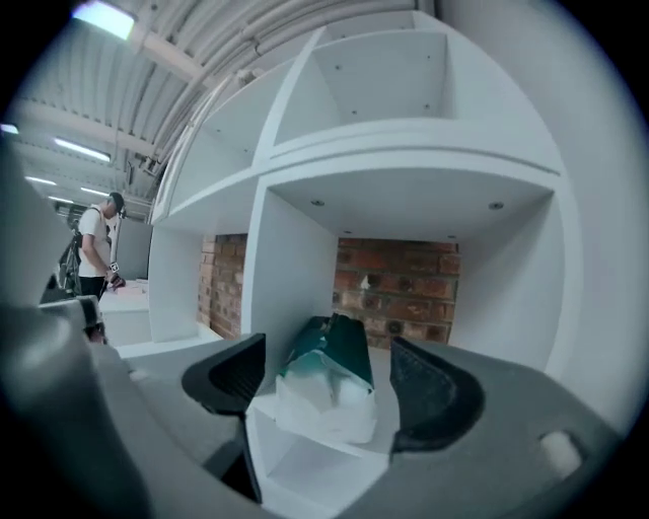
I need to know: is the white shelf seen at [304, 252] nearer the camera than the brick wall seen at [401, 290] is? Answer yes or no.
Yes

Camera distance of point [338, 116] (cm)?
29.6 cm

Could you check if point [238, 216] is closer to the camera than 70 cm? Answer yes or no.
Yes

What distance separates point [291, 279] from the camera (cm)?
18.7 cm

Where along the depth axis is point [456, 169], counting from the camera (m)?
0.075 m

